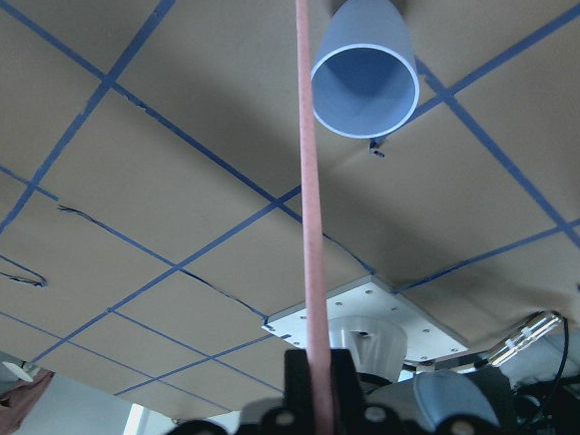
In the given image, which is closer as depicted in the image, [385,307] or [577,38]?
[577,38]

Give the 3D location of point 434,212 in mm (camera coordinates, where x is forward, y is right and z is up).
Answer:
(557, 174, 7)

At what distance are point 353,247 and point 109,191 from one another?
1.098 ft

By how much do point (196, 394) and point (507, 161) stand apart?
989 mm

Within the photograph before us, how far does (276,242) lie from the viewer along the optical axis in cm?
64.7

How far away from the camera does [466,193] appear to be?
527mm

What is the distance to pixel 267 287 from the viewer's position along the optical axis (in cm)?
74.1

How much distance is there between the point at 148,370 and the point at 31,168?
0.664 meters

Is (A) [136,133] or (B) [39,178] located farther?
(B) [39,178]

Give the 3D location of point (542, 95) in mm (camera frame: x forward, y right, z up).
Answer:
(421, 232, 112)

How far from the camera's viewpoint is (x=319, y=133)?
48.8 cm

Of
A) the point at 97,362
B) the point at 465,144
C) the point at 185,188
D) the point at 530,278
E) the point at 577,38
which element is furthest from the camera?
the point at 97,362

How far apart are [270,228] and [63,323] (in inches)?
23.06

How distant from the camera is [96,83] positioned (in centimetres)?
47.4

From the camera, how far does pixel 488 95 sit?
0.428 meters

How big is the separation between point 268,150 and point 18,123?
0.965 ft

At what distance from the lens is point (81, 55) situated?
0.450 m

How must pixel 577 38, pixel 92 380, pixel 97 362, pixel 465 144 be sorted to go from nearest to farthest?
pixel 577 38, pixel 465 144, pixel 97 362, pixel 92 380

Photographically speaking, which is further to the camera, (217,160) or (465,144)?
(217,160)

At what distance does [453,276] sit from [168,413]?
1.025 metres

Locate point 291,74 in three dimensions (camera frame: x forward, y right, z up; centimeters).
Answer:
(43.7, 0.2, 13.7)

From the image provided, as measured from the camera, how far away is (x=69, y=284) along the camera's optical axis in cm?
82.0

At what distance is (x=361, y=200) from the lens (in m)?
0.557
